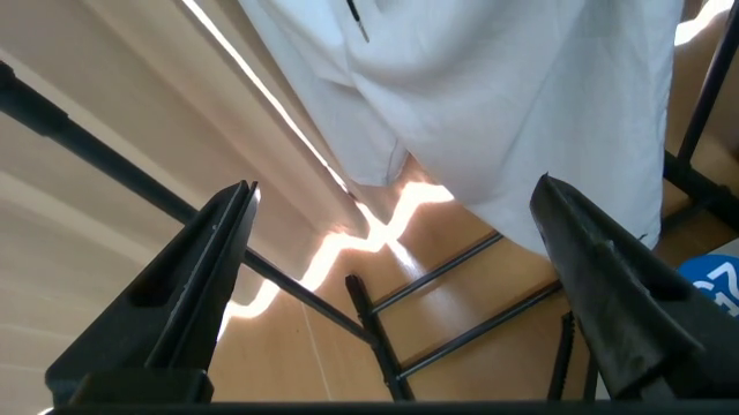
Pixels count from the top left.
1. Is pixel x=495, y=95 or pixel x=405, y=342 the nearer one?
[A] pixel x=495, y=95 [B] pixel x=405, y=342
[A]
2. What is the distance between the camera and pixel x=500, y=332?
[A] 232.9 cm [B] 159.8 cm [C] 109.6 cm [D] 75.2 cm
[D]
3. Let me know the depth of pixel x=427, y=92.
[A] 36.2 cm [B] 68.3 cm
[A]
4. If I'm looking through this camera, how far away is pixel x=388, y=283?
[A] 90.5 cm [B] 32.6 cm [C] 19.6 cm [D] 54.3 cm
[A]
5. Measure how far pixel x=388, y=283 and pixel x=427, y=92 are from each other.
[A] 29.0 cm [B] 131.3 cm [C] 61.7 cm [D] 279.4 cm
[C]
